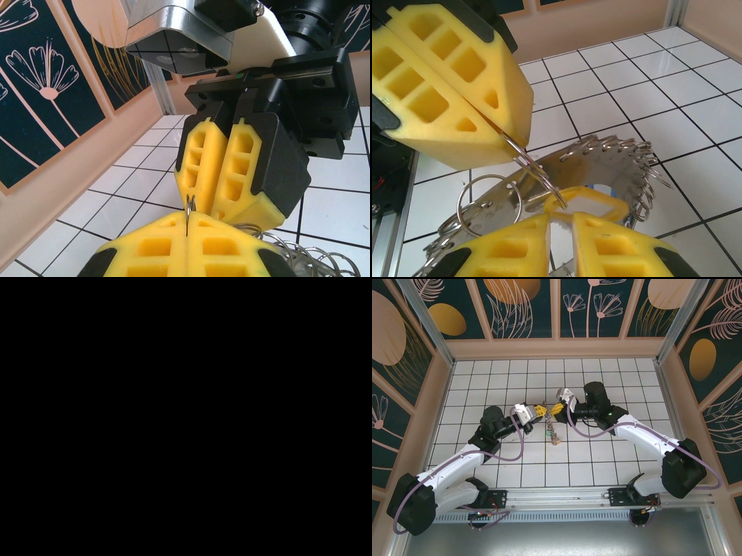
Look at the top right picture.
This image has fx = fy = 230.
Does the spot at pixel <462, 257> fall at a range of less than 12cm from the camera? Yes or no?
Yes

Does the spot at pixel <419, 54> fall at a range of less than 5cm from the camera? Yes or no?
No

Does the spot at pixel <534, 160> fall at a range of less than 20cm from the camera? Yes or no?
No

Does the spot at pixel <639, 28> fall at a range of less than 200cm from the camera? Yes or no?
Yes

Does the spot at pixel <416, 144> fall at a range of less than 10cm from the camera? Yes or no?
Yes

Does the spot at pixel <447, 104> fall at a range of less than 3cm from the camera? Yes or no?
No

